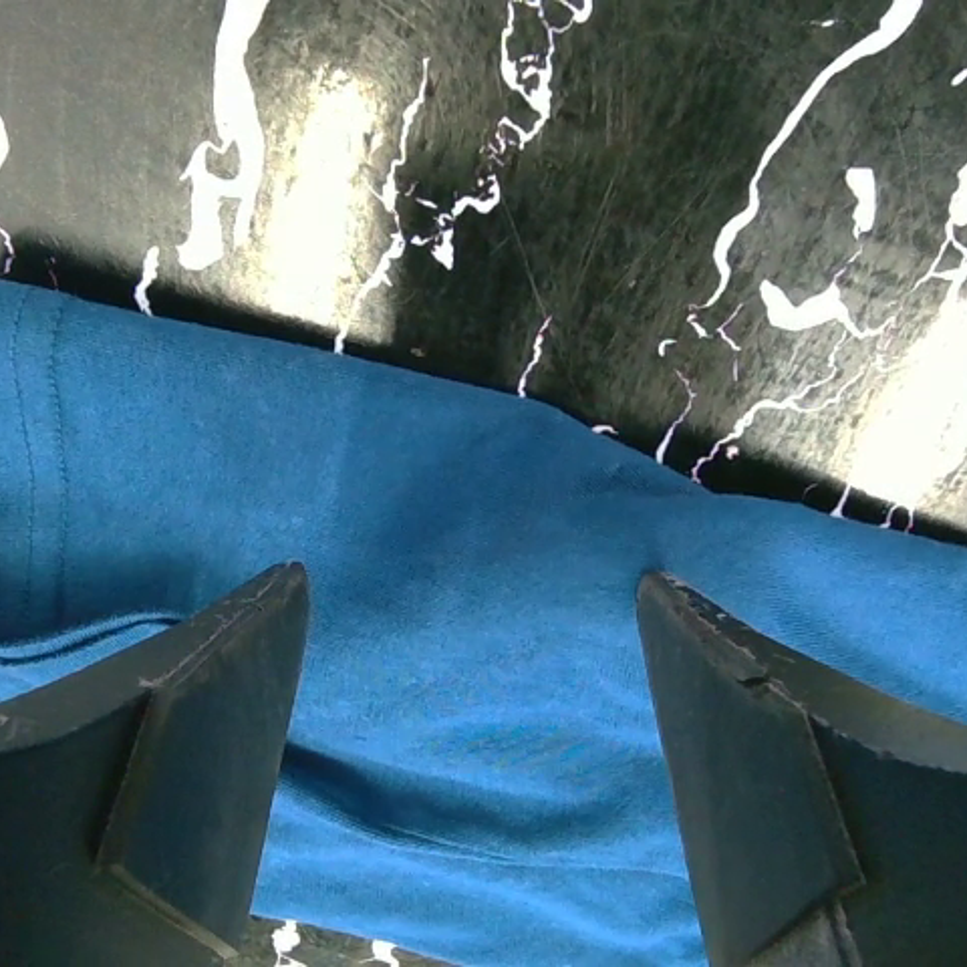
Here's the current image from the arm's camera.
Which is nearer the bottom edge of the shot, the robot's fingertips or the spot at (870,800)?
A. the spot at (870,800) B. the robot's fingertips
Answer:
A
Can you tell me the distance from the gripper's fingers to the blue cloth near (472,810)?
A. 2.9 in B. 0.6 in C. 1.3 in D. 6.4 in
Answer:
A
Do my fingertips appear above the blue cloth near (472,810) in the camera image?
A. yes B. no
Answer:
A
